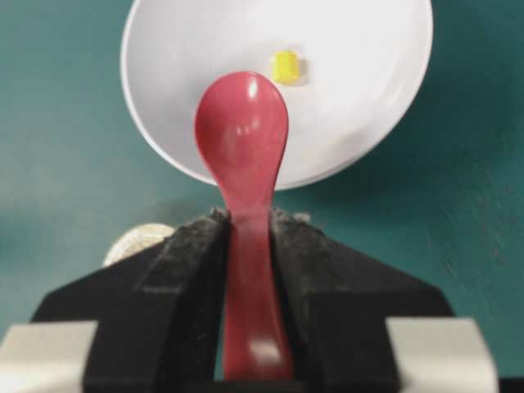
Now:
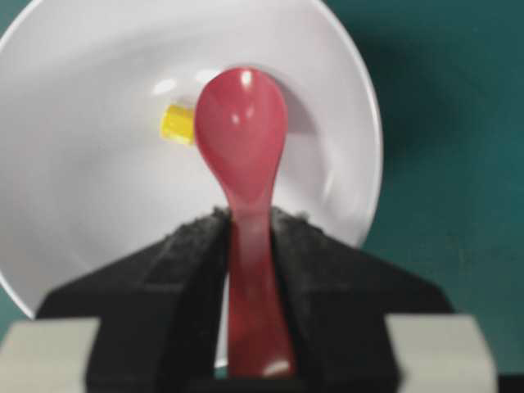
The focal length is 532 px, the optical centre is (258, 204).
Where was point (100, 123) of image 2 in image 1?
[211, 46]
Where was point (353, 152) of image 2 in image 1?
[411, 33]
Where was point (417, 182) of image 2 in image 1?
[465, 87]
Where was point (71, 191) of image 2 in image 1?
[189, 92]
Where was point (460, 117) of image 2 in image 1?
[498, 35]
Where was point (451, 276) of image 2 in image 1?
[497, 159]
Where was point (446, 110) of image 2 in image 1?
[486, 31]
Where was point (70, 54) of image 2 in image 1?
out of view
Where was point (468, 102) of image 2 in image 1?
[504, 24]
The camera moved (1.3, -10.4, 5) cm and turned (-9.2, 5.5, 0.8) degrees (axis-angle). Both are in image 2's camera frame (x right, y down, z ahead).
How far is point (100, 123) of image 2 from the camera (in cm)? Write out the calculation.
In image 1: (211, 46)
Lens distortion: small
With the camera's turn undone = (211, 46) rotated by (9.2, -5.5, -0.8) degrees = (151, -54)
Disparity in y = -54 - 123 = -177 px
Pixels from centre = -54 - 204 = -258 px
Depth = (focal length · move down - pixels from centre · move ahead) / disparity = (532 · (-10.4) - (-258) · 5) / (-177) = (-5532.8 - (-1290)) / (-177) = -4242.8 / (-177) = 24.0 cm
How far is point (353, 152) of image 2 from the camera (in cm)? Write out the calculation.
In image 1: (411, 33)
Lens distortion: small
With the camera's turn undone = (411, 33) rotated by (9.2, -5.5, -0.8) degrees = (362, -64)
Disparity in y = -64 - 152 = -216 px
Pixels from centre = -64 - 204 = -268 px
Depth = (focal length · move down - pixels from centre · move ahead) / disparity = (532 · (-10.4) - (-268) · 5) / (-216) = (-5532.8 - (-1340)) / (-216) = -4192.8 / (-216) = 19.4 cm
